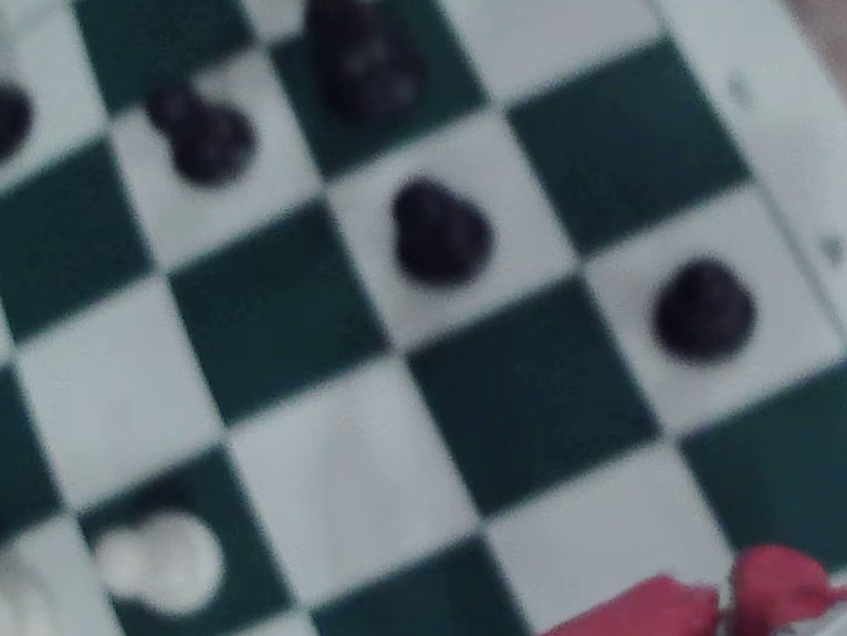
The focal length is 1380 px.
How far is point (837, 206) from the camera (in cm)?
24.5
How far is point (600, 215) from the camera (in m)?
0.248
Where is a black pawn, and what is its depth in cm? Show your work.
Position in the image: (708, 305)
Opposite edges: (669, 280), (739, 350)
Size in the image = √((739 − 669)² + (350 − 280)²) = 99 px
True size ≈ 1.7 cm
Distance = focal length × true size ÷ size in the image = 1380 × 1.7 ÷ 99 = 23.7 cm
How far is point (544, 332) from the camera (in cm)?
24.4
